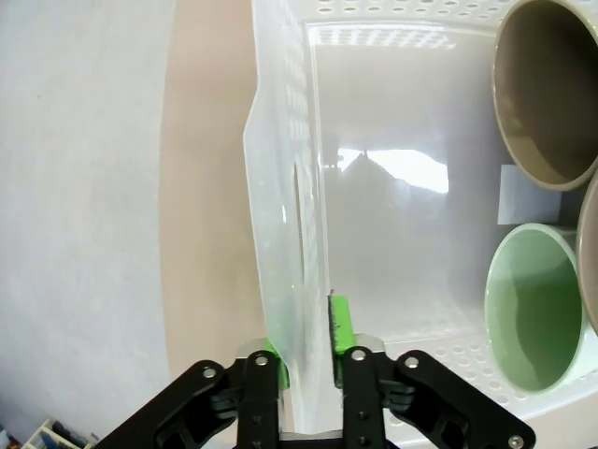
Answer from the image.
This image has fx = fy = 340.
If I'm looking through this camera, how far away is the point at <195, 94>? Roughly 19.3 centimeters from the viewpoint.
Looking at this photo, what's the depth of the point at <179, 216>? Its depth is about 22.0 centimeters.
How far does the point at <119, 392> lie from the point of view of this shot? It's roughly 117.2 centimeters from the lens.
